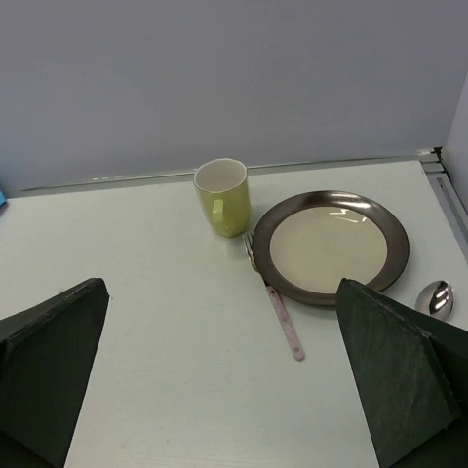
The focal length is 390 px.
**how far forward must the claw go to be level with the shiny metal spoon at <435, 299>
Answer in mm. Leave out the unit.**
174

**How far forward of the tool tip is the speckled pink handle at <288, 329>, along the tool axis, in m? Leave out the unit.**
0.157

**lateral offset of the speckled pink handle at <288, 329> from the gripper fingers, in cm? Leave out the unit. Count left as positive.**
-9.1

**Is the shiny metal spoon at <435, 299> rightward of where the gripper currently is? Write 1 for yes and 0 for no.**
1

